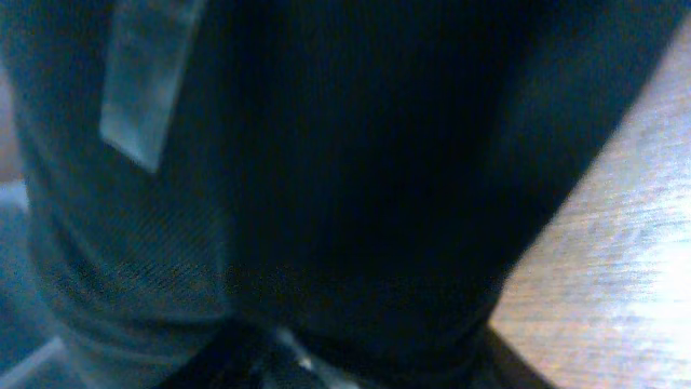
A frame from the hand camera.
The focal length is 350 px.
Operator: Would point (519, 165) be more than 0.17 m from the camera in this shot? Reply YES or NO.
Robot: NO
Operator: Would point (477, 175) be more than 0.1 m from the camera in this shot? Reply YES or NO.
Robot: NO
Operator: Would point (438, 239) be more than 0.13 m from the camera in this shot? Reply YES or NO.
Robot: NO
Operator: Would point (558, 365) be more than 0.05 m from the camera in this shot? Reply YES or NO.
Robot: YES
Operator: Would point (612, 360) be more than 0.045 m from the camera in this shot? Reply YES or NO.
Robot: YES
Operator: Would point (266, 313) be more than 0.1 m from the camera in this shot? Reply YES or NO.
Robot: NO
